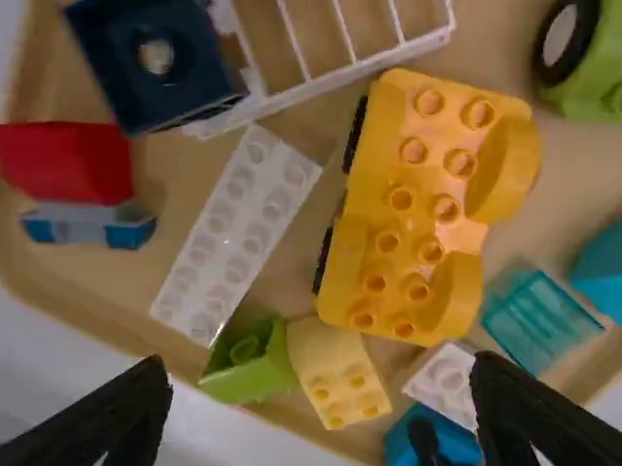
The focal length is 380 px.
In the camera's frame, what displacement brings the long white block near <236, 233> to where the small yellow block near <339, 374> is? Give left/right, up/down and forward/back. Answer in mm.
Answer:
42 millimetres to the right / 60 millimetres down / 7 millimetres forward
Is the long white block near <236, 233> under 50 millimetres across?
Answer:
yes
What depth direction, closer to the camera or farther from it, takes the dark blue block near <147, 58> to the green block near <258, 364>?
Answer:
farther
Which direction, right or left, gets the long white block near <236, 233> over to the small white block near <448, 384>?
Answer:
right
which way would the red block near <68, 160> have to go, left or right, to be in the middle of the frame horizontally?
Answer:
right
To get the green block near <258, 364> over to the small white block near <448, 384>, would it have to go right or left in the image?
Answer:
right
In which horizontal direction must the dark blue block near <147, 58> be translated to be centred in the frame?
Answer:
right
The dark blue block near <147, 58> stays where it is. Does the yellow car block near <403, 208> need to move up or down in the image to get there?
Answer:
up
